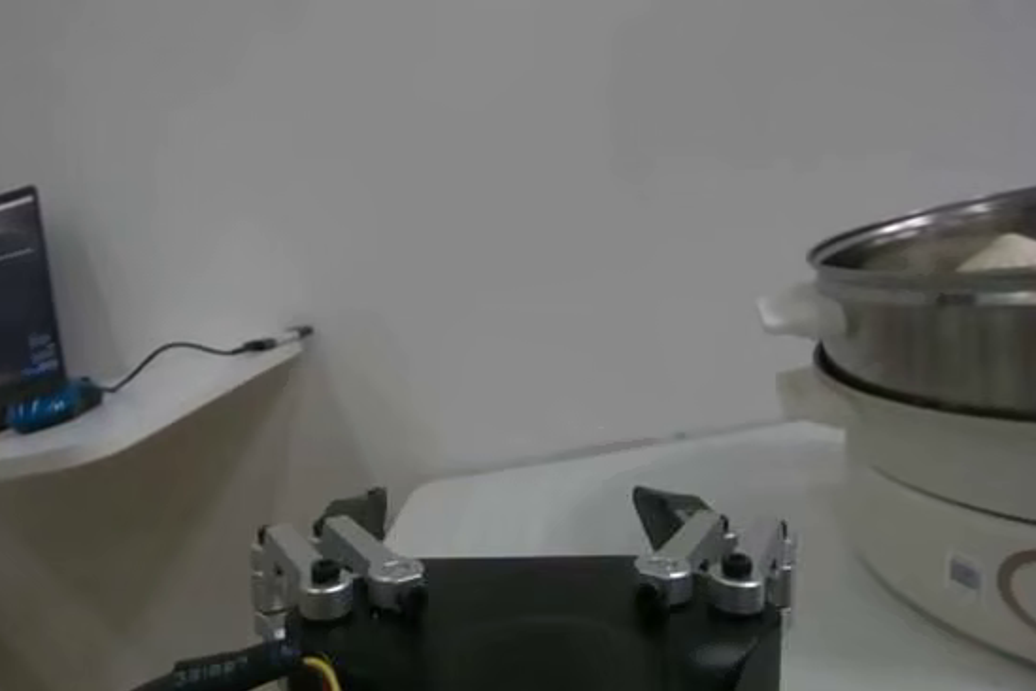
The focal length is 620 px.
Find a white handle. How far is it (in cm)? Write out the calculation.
Pixel: (799, 312)
Edge pixels: (759, 311), (842, 311)
Size in the image = 842 - 759 = 83 px
True size ≈ 4.9 cm
Depth = focal length · true size / size in the image = 620 · 4.9 / 83 = 36.6 cm
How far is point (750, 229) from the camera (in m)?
0.65
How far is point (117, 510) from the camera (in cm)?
87.6
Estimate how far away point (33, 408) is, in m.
0.54
